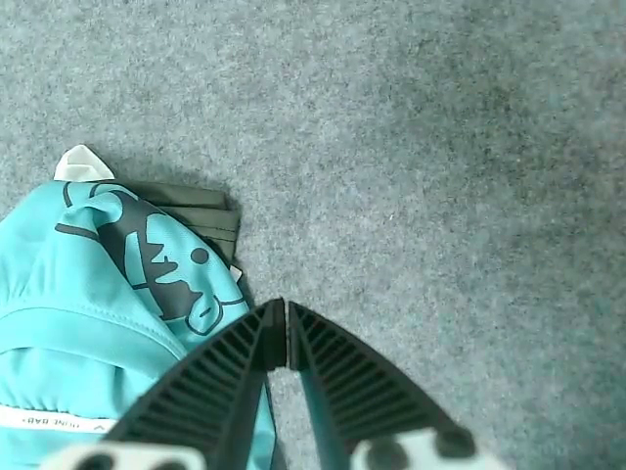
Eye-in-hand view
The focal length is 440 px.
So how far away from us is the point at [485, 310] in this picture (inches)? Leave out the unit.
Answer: 9.9
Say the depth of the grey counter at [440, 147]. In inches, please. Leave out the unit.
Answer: 10.0
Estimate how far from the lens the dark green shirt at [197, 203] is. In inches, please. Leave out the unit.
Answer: 10.6
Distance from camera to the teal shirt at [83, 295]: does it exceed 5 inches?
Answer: Yes
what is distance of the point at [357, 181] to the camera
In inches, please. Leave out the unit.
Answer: 10.4
